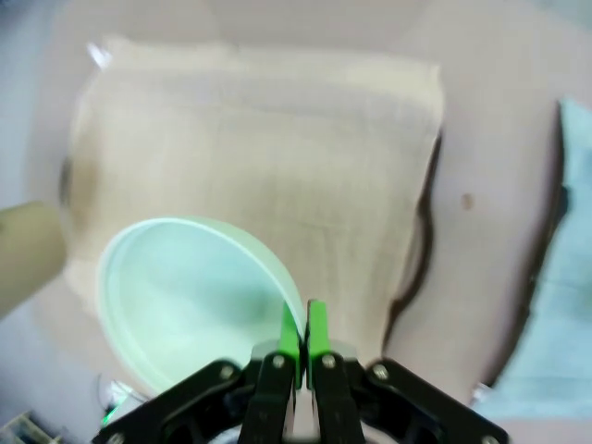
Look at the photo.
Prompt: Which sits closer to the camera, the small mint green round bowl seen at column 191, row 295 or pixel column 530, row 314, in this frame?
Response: The small mint green round bowl seen at column 191, row 295

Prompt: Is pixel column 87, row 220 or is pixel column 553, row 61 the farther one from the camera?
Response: Pixel column 87, row 220

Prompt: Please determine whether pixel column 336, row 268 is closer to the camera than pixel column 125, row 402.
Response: Yes

